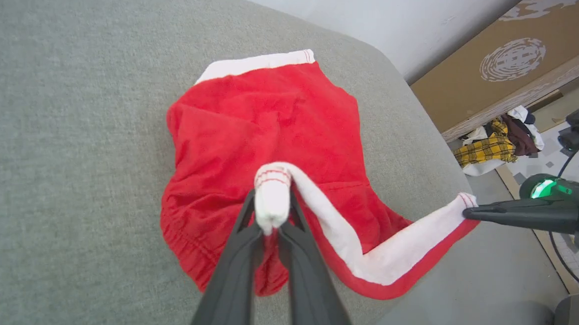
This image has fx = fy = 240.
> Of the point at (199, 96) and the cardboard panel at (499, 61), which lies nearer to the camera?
The point at (199, 96)
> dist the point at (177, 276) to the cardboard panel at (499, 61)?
106.8 centimetres
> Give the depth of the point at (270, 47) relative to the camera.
34.4 centimetres
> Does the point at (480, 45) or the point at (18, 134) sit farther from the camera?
The point at (480, 45)
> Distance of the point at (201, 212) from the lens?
16.0 centimetres
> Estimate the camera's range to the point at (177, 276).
16.2 centimetres
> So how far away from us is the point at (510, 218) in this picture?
19.9 centimetres
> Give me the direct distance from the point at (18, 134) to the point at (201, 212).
12.4 centimetres
